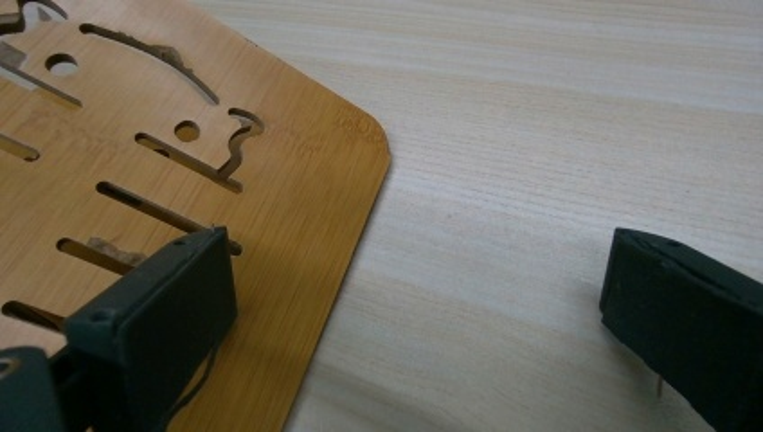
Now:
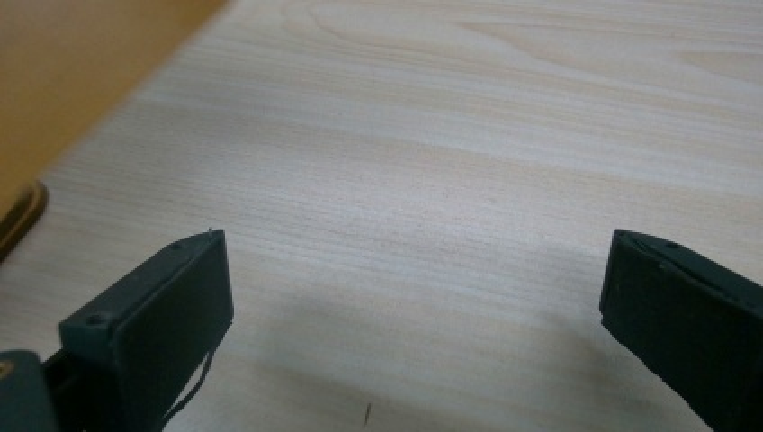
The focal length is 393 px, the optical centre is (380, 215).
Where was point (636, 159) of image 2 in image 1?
out of view
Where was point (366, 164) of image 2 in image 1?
[604, 126]
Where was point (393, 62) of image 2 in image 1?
[617, 19]
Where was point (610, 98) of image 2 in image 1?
out of view
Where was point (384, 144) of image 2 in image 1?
[622, 106]
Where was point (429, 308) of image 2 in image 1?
hidden
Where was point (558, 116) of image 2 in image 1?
out of view
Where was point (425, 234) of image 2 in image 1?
[690, 202]
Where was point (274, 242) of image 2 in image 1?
[514, 200]
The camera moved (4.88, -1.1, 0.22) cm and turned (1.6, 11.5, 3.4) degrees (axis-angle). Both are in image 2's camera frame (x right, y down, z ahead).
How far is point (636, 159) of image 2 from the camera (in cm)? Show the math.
Same point in image 1: out of view, so can't triangulate
Depth: about 13.2 cm
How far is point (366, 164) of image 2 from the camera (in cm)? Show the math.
Same point in image 1: (604, 126)
Lens distortion: small
Corrected for the turn = (604, 126) rotated by (-1.6, -11.5, -3.4) degrees = (503, 135)
Parallax in x = 503 - 366 = 137 px
Pixels from centre = 503 - 380 = 123 px
Depth = (focal length * move right - pixels from centre * move ahead) / parallax = (393 * 4.88 - 123 * 0.22) / 137 = (1917.84 - 27.06) / 137 = 1890.78 / 137 = 13.8 cm
